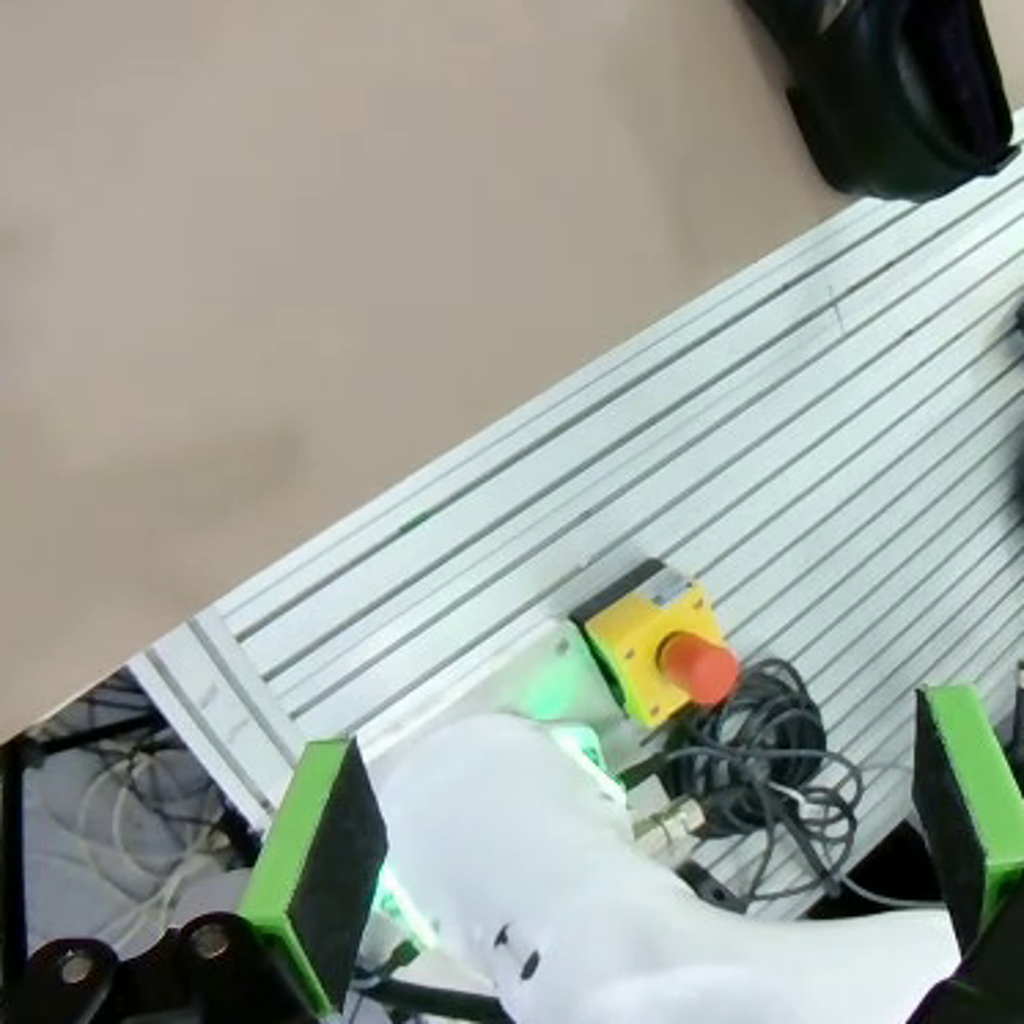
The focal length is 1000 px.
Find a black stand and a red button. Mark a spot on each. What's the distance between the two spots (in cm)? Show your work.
Black stand: pixel (12, 857), depth: about 62.9 cm
Red button: pixel (701, 665), depth: about 59.2 cm
Offset across the image: about 56.1 cm
Depth offset = 62.9 - 59.2 = 3.7 cm
Total distance = sqrt(offset across the image^2 + depth offset^2) = sqrt(56.1^2 + 3.7^2) = 56.2 cm
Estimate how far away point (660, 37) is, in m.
0.443
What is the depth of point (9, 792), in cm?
72.7
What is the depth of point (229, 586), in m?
0.387
